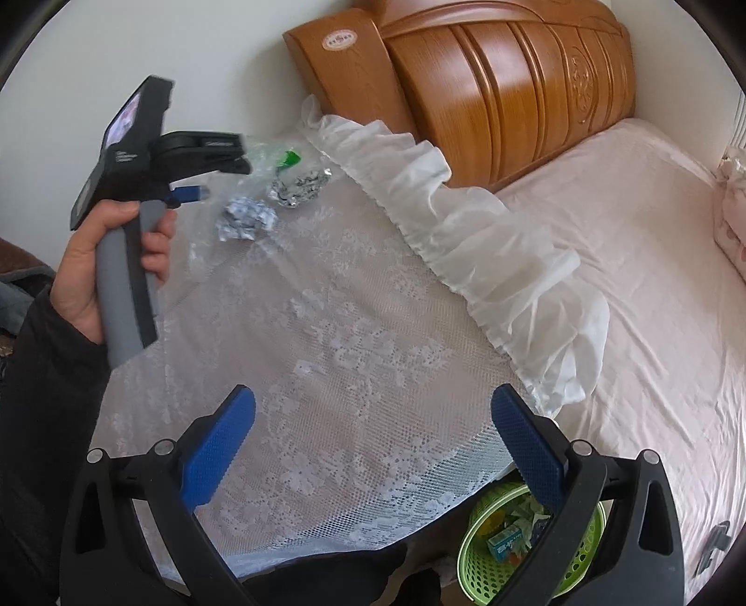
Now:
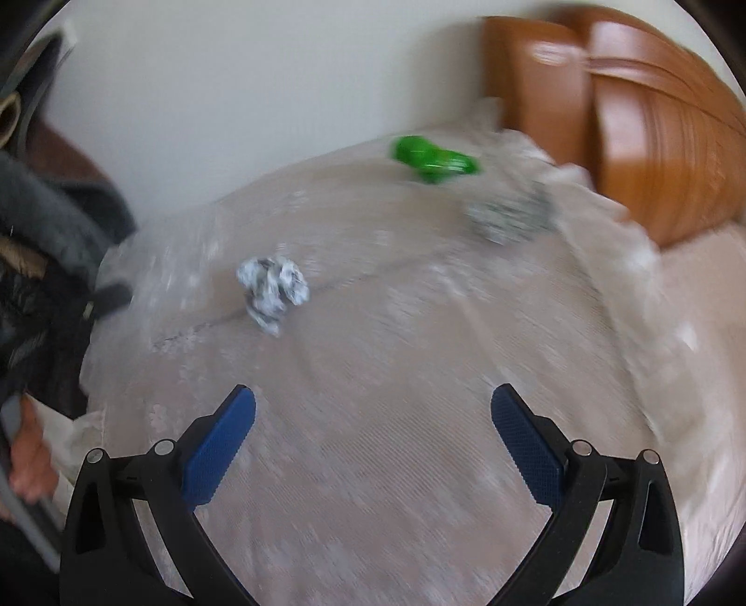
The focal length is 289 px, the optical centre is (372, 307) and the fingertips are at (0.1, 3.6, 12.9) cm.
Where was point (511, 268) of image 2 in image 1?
[308, 221]
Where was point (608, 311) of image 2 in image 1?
[392, 218]
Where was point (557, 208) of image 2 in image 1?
[351, 161]
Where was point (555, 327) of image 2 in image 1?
[345, 247]
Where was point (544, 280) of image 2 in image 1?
[335, 218]
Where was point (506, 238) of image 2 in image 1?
[299, 201]
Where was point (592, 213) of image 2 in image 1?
[383, 151]
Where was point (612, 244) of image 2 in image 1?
[397, 166]
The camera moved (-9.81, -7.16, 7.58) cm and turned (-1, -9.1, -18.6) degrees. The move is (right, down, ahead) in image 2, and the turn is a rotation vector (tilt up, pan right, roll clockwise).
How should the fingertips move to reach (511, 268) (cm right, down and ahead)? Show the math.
Same point in image 1: (308, 221)
Lens distortion: too large to triangulate
Depth by eye ~ 20.8 cm
Right of the camera ~ 10.9 cm
Down from the camera ~ -3.1 cm
Offset = (right, down, depth) - fingertips = (10.9, -3.1, 20.8) - (0.1, 3.6, 12.9) = (10.8, -6.7, 7.9) cm
Is that point where the fingertips would close? no
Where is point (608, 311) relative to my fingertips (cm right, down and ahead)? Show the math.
Same point in image 1: (392, 218)
Lens distortion: too large to triangulate
Depth by eye ~ 16.7 cm
Right of the camera ~ 18.2 cm
Down from the camera ~ 0.3 cm
Offset = (right, down, depth) - fingertips = (18.2, 0.3, 16.7) - (0.1, 3.6, 12.9) = (18.1, -3.3, 3.8) cm
Is that point where the fingertips would close? no
